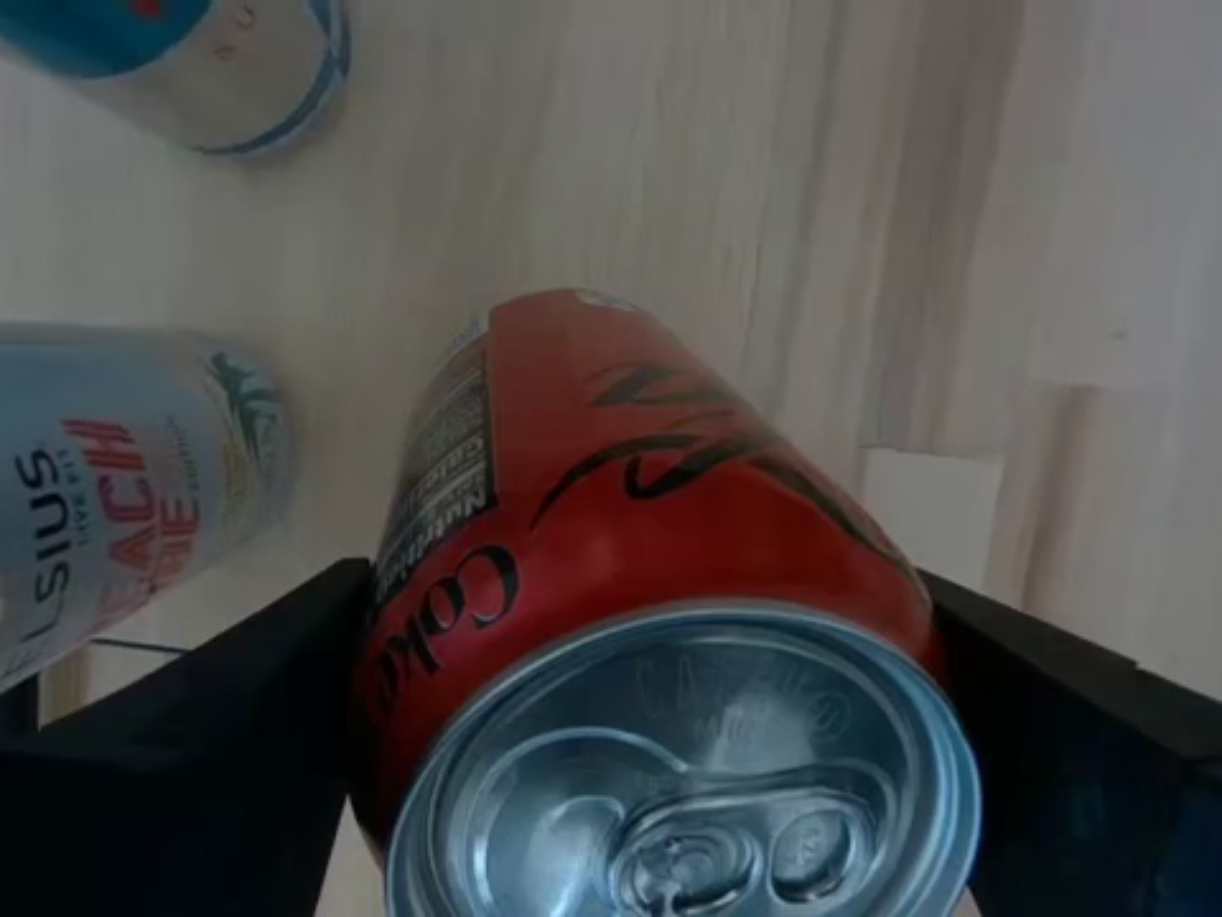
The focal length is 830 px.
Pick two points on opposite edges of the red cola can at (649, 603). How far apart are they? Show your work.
Actual size ≈ 5.5 cm
Endpoints: (378, 603), (927, 603)
Size in the image = 927 - 378 = 549 px
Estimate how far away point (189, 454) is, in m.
0.15
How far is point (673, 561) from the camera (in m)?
0.07
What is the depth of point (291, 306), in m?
0.20
